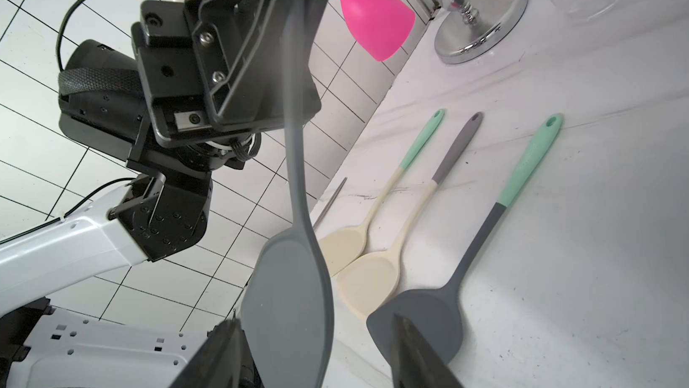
### Which sits nearest the claw tips: the spatula near (428, 306) or the mint green handle near (543, 138)?
[a] the spatula
[b] the mint green handle
a

